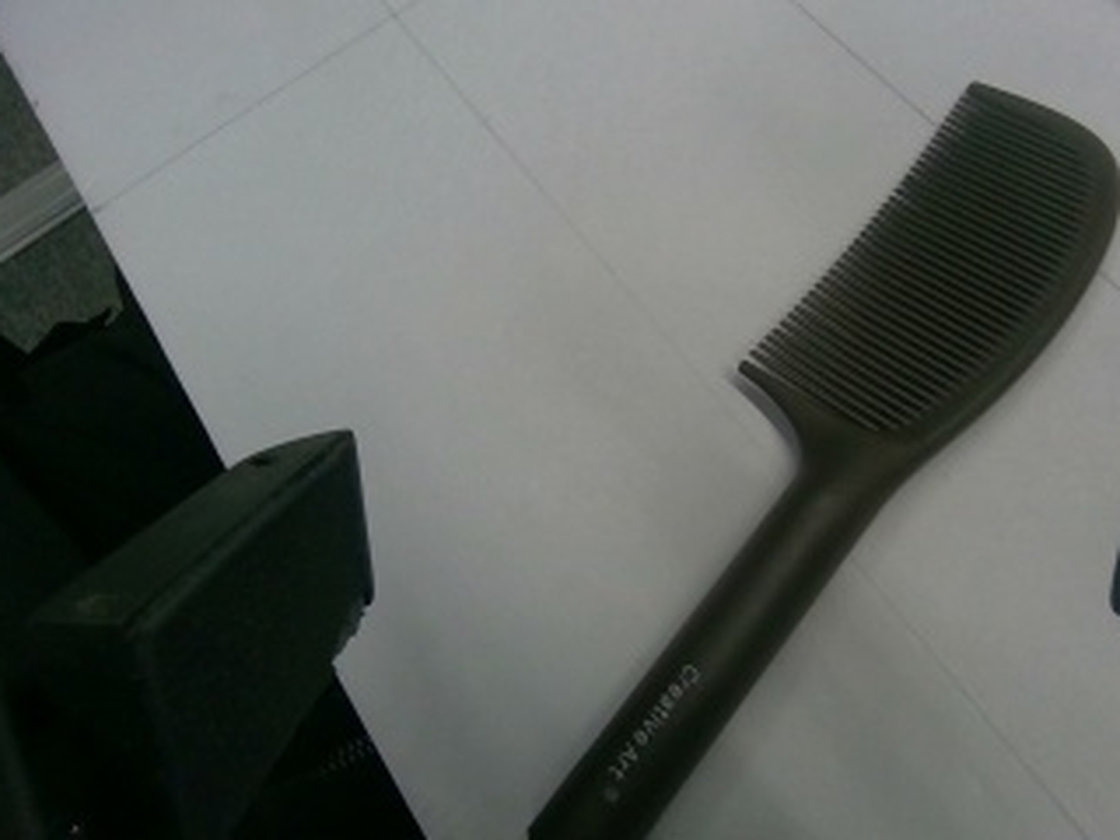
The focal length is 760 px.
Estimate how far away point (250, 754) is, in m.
0.07
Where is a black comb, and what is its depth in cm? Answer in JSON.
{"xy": [943, 299], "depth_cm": 18.0}
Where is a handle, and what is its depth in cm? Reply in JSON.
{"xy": [614, 796], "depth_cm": 14.1}
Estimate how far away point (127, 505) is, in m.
0.23
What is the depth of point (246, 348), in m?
0.20
